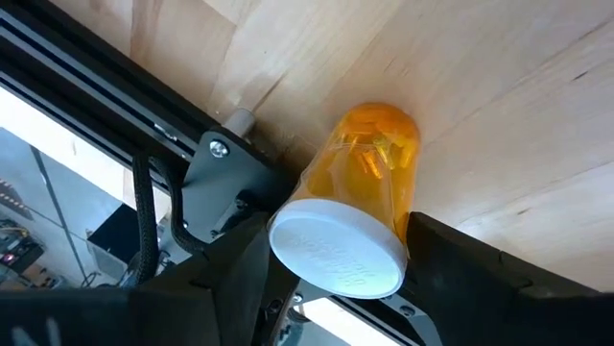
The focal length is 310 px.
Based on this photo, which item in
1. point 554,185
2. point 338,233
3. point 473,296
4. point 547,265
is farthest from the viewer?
point 547,265

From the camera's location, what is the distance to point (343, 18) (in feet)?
0.365

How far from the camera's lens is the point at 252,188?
164 mm

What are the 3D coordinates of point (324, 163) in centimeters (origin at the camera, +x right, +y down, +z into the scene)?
(0.5, -0.4, 10.7)

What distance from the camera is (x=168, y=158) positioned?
19.7 cm

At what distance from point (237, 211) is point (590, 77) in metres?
0.161

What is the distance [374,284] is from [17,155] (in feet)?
9.993

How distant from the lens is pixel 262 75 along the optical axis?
14.2cm

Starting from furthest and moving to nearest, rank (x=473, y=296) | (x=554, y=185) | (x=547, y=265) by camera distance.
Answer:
(x=547, y=265)
(x=554, y=185)
(x=473, y=296)

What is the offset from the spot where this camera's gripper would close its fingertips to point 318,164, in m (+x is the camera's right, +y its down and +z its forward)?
(-0.007, -0.023, 0.001)

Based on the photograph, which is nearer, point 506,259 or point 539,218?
point 506,259

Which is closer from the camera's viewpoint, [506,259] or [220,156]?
[506,259]

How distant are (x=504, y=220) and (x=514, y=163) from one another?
0.119 ft

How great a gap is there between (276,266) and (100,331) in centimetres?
11.5

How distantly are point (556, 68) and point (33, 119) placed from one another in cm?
35.2

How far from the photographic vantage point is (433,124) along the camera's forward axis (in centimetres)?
12.7

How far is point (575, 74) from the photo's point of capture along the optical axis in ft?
0.316

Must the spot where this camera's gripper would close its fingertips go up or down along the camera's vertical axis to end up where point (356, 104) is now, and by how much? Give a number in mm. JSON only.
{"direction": "up", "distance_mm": 50}

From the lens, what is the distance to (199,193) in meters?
0.184

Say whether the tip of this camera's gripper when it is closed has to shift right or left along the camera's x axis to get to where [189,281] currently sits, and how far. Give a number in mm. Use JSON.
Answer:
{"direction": "left", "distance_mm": 34}

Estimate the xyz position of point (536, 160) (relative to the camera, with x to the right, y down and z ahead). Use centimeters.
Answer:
(8.9, -0.6, 12.1)

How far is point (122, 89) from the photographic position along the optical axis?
157 mm

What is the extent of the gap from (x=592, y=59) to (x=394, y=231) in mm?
79

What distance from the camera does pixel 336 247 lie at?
0.093m

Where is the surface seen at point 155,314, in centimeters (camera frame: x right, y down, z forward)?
(-2.1, 1.9, 4.2)

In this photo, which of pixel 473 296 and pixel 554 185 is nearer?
pixel 473 296

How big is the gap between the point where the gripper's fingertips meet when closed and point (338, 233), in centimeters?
2.1
